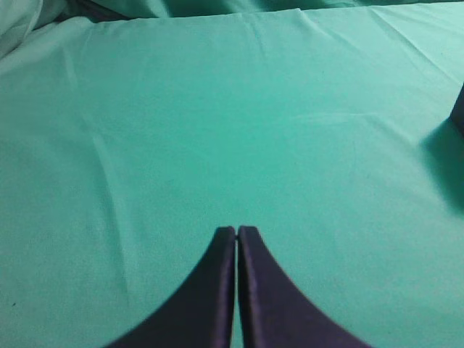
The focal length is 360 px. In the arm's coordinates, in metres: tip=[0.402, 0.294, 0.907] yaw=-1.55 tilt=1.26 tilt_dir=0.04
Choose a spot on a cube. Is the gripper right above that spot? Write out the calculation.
Cube: at (458, 109)
Spot straight below the gripper: below the image
Offset right in the image ≈ 0.220 m
Offset up in the image ≈ 0.243 m
Image right, in the arm's axes = (cos(yaw), sin(yaw)) = (cos(-1.55), sin(-1.55)) = (0.021, -1.000)
Image up, in the arm's axes = (-sin(yaw), cos(yaw)) = (1.000, 0.021)
Move = offset right × image right + offset up × image up = 0.220 × (0.021, -1.000) + 0.243 × (1.000, 0.021) = (0.248, -0.215) m
Goal = tip + move = (0.402, 0.294) + (0.248, -0.215) = (0.650, 0.079) m
Length of the move = √(0.248² + (-0.215)²) = 0.328 m
Lined up (within 0.02 m)? 0.328 ≥ 0.02, so no
